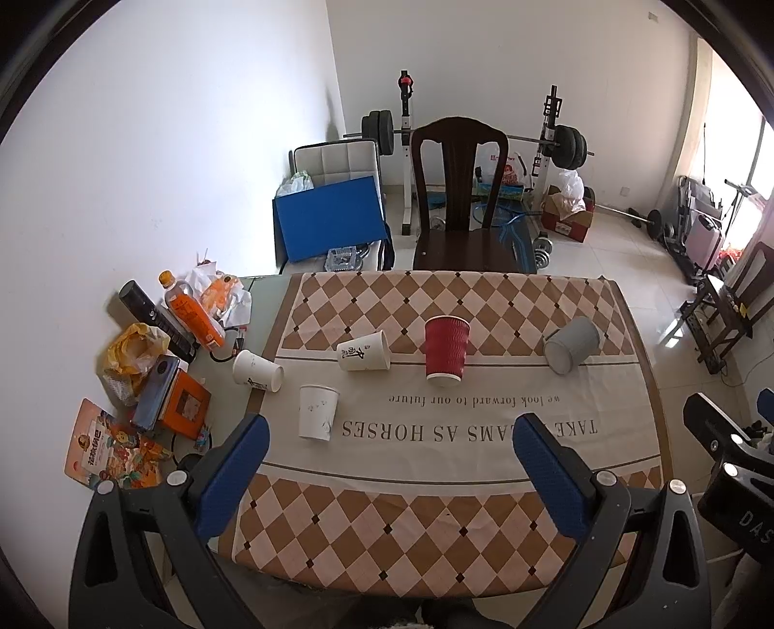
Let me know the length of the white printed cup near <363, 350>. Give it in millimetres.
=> about 97 mm
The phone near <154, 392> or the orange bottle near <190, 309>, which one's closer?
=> the phone
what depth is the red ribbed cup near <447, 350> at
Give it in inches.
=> about 19.9 in
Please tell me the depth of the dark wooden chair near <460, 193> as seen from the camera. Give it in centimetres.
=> about 119.4 cm
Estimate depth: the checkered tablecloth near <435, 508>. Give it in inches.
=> about 16.1 in
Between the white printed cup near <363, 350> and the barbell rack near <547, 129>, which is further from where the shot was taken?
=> the barbell rack
